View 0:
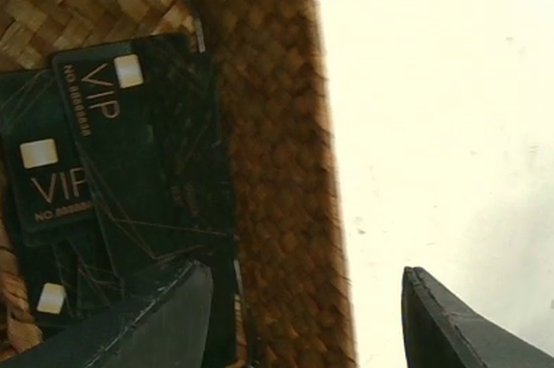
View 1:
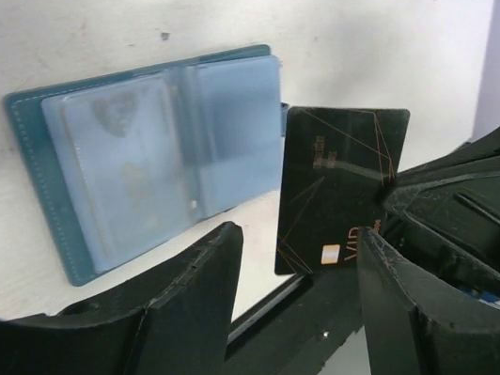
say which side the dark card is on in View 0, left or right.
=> Left.
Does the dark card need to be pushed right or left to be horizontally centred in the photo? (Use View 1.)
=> Left.
